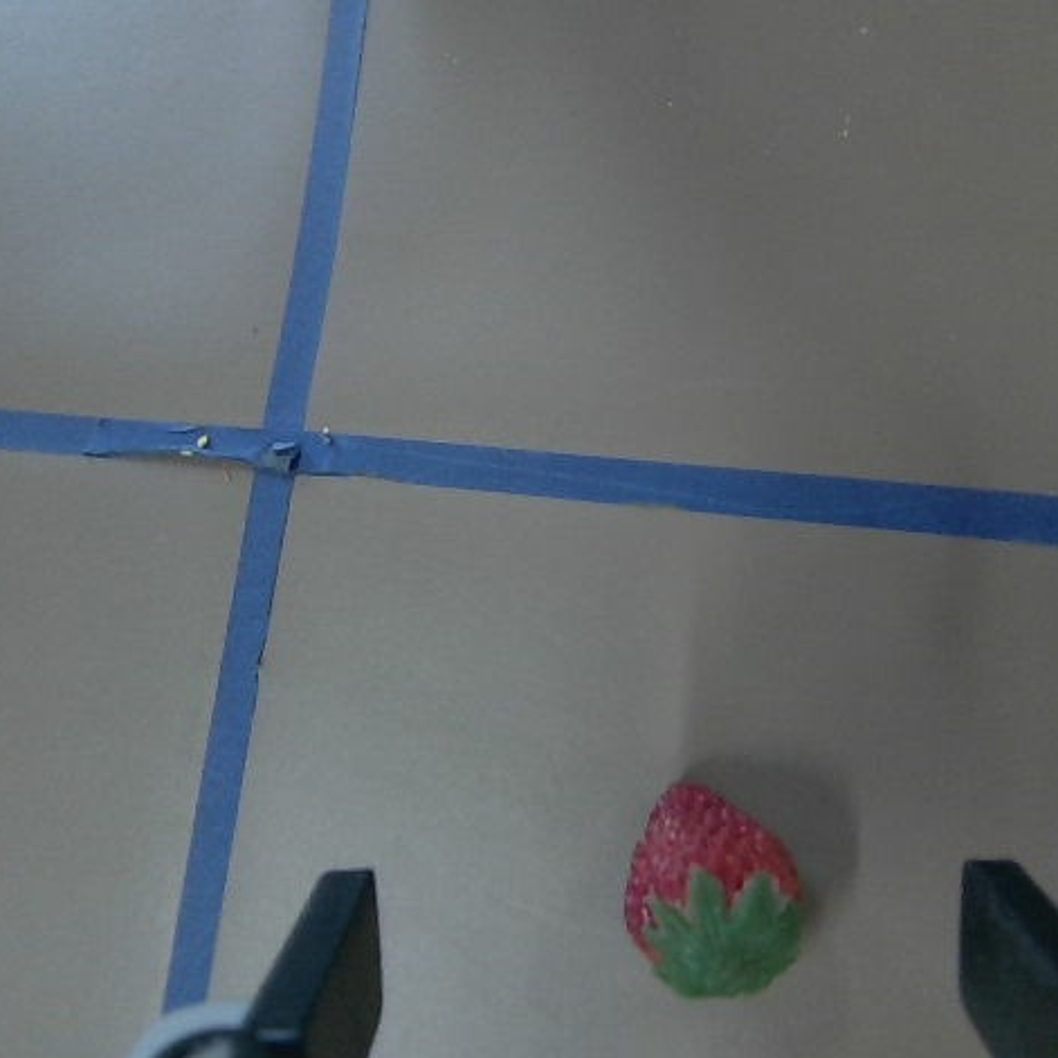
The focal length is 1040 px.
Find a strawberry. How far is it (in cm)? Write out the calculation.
Location: (713, 886)
Edges: (635, 849), (794, 959)
Apparent span = √((794 - 635)² + (959 - 849)²) = 193 px
Physical span ≈ 3.4 cm
Distance = focal length · physical span / apparent span = 1040 · 3.4 / 193 = 18.3 cm
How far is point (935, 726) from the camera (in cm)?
20.3
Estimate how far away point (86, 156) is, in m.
0.262
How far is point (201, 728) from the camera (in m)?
0.235
